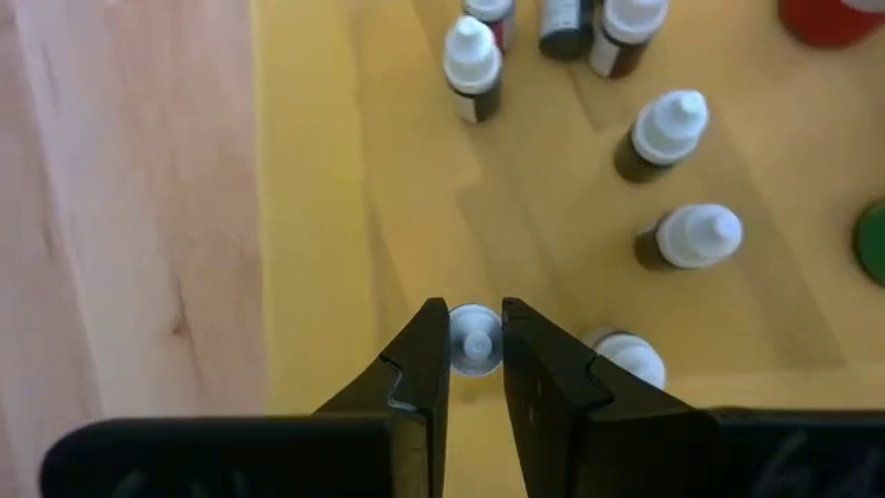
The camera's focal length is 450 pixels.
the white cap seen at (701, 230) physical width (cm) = 2.2
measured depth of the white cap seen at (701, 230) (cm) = 11.9
